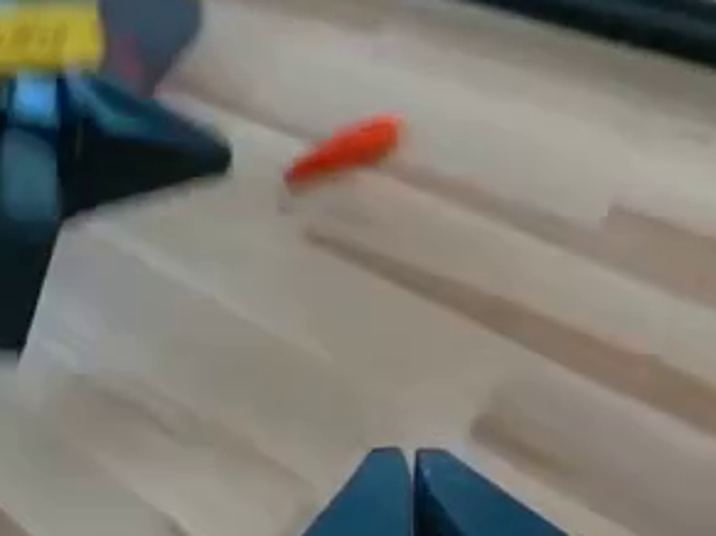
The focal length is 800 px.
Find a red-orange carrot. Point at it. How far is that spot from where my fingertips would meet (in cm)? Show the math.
Where the fingertips would meet: pixel (425, 483), depth ≈ 10.9 cm
Red-orange carrot: pixel (367, 138), depth ≈ 36.5 cm
Forward = object depth - fingertip depth = 36.5 - 10.9 = 25.6 cm
Right of the fingertips ≈ -0.1 cm
Down from the fingertips ≈ -11.3 cm
Distance = √(forward² + right² + down²) = √(25.6² + (-0.1)² + (-11.3)²) = 28.0 cm
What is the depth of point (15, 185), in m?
0.197
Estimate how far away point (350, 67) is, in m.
0.390
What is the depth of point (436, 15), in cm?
38.3
